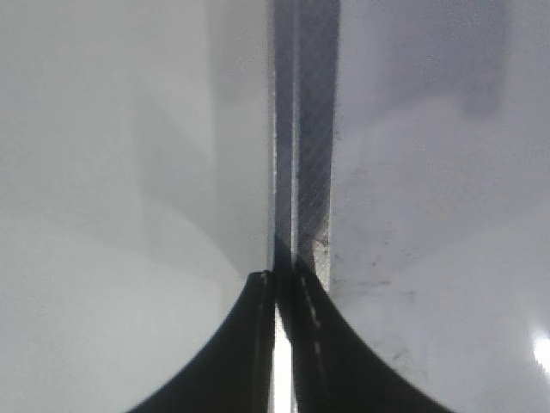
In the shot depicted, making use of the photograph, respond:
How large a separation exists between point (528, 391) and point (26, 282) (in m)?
0.17

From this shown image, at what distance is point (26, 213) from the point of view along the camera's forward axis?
121 mm

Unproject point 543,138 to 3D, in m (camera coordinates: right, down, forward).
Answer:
(0.075, -0.015, 0.119)

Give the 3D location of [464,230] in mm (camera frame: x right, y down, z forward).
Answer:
(56, 11, 125)

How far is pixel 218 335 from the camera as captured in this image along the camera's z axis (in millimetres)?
84

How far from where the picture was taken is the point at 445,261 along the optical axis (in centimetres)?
12.8

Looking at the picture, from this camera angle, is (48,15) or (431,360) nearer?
(48,15)

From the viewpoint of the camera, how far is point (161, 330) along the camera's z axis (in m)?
0.14

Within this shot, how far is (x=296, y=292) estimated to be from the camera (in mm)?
104

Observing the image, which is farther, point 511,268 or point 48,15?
point 511,268

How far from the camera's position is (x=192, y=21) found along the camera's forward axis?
0.11 metres

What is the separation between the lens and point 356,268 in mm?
127

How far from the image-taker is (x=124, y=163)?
119 millimetres

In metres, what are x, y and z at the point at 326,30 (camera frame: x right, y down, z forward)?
(0.013, -0.041, 0.107)

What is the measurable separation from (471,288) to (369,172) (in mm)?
50

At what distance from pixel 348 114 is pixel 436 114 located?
0.02m

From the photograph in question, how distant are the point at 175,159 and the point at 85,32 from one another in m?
0.04

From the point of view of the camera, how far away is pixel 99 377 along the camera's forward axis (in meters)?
0.14

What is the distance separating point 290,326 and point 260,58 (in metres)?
0.07

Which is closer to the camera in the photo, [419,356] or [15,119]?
[15,119]

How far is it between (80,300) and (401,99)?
111 millimetres
